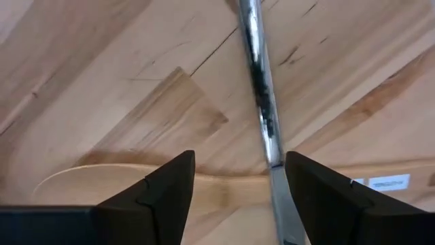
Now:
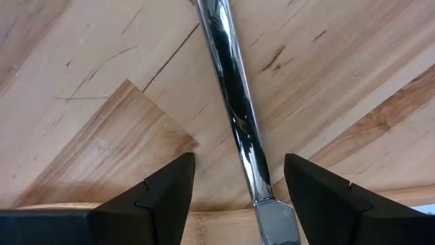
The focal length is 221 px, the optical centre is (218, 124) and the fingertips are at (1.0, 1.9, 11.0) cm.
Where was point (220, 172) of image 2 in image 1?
[243, 143]
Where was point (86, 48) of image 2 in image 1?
[152, 41]
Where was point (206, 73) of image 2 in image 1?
[239, 65]
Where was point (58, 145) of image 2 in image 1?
[118, 117]
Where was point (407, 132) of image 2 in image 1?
[385, 118]
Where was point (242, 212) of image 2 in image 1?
[259, 177]
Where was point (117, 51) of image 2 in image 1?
[175, 44]
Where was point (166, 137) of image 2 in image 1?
[203, 114]
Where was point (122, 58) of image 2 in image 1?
[178, 50]
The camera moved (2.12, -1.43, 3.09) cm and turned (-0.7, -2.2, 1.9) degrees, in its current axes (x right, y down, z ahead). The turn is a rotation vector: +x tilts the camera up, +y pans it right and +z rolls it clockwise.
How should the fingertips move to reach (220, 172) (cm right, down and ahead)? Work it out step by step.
Match in image 1: (243, 143)
Lens distortion: small
Without the rotation = (243, 143) rotated by (0.7, 2.2, -1.9) degrees = (252, 139)
Shift in y = 139 - 172 = -33 px
Pixels from centre = 139 - 124 = 15 px
Depth = (focal length · move down - pixels from centre · move ahead) / shift = (221 · (-1.43) - 15 · 3.09) / (-33) = (-316.03 - 46.35) / (-33) = -362.38 / (-33) = 11.0 cm
Right of the camera = (x - centre x) · depth / focal length = (220 - 218) · 11.0 / 221 = 0.1 cm
Down from the camera = (y - centre y) · depth / focal length = (172 - 124) · 11.0 / 221 = 2.4 cm
Offset = (right, down, depth) - fingertips = (0.1, 2.4, 11.0) - (1.0, 1.9, 11.0) = (-0.9, 0.5, 0.0) cm
Between the fingers? yes
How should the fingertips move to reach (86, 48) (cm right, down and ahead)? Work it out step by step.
Match in image 1: (152, 41)
Lens distortion: small
Without the rotation = (152, 41) rotated by (0.7, 2.2, -1.9) degrees = (158, 41)
Shift in x = 158 - 86 = 72 px
Pixels from centre = 158 - 218 = -60 px
Depth = (focal length · move right - pixels from centre · move ahead) / shift = (221 · 2.12 - (-60) · 3.09) / 72 = (468.52 - (-185.4)) / 72 = 653.92 / 72 = 9.1 cm
Right of the camera = (x - centre x) · depth / focal length = (86 - 218) · 9.1 / 221 = -5.4 cm
Down from the camera = (y - centre y) · depth / focal length = (48 - 124) · 9.1 / 221 = -3.1 cm
Offset = (right, down, depth) - fingertips = (-5.4, -3.1, 9.1) - (1.0, 1.9, 11.0) = (-6.4, -5.0, -1.9) cm
Between the fingers? no
